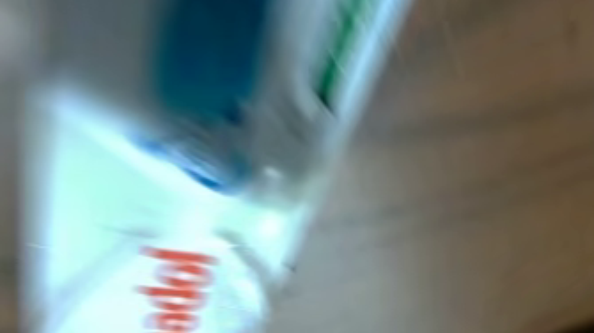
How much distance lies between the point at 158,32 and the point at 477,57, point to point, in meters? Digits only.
0.069
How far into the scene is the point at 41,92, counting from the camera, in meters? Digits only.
0.112
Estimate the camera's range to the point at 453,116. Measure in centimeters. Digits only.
13.9
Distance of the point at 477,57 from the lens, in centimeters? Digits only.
13.0
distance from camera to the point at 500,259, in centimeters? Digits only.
18.3
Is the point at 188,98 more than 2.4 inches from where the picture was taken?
yes
